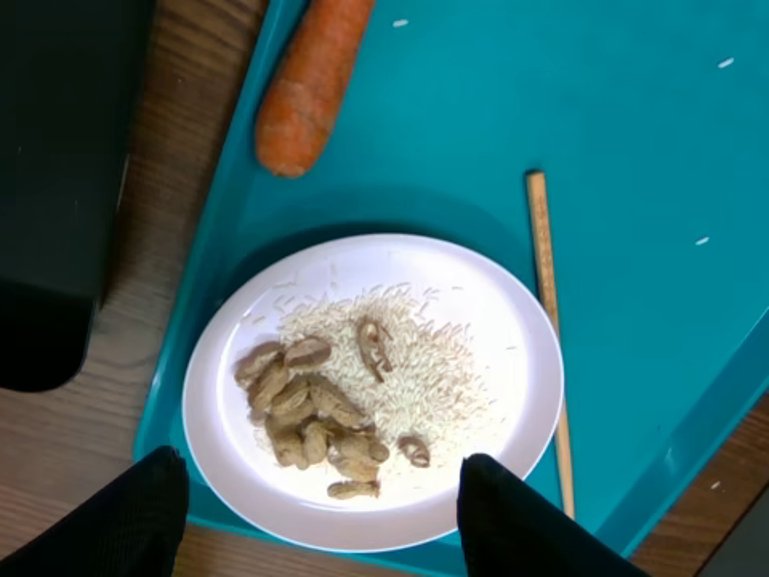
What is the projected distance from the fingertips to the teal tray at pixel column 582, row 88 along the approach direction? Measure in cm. 16.1 cm or so.
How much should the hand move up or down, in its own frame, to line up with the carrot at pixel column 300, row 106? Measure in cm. The gripper should go 4.9 cm up.
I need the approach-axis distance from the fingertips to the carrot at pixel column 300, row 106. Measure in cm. 12.7 cm in the pointing direction.
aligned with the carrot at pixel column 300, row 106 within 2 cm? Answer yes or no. No.
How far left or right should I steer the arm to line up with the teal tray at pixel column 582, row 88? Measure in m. I'd say 0.108 m to the right.
